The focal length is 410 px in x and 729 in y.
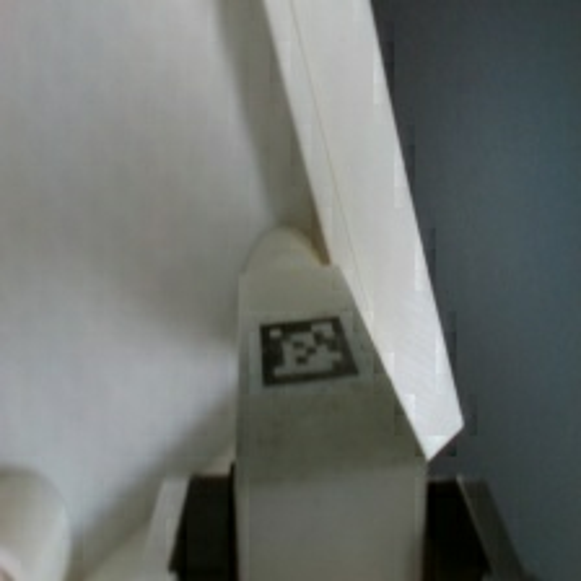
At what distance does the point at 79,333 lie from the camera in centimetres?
14.9

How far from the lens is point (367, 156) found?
0.404ft

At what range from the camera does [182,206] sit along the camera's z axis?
14.5 cm

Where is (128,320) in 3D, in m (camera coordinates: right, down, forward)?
(-0.061, 0.007, 0.150)

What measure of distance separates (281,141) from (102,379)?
0.083m

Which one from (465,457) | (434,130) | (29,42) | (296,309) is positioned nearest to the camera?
(296,309)

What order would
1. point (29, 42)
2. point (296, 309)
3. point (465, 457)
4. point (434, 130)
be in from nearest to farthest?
point (296, 309), point (29, 42), point (434, 130), point (465, 457)

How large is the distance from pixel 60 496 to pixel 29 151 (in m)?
0.074

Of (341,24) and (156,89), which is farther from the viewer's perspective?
(156,89)

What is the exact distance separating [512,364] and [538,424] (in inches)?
0.85

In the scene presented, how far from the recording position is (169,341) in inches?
6.01

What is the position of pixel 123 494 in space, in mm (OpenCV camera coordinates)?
(-67, 46, 160)

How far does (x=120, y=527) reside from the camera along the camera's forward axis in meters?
0.162

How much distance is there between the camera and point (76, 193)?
142mm

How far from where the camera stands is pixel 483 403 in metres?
0.173

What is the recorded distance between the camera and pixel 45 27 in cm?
13.3

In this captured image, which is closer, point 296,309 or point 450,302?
point 296,309

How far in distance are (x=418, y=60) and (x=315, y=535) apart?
0.377 ft

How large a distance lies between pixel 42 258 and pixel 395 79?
0.130 meters

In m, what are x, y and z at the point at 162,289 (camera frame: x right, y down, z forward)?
(-0.048, 0.001, 0.149)

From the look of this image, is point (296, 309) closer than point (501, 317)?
Yes

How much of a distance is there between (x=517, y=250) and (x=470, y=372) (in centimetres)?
3.3

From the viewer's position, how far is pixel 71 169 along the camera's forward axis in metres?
0.140
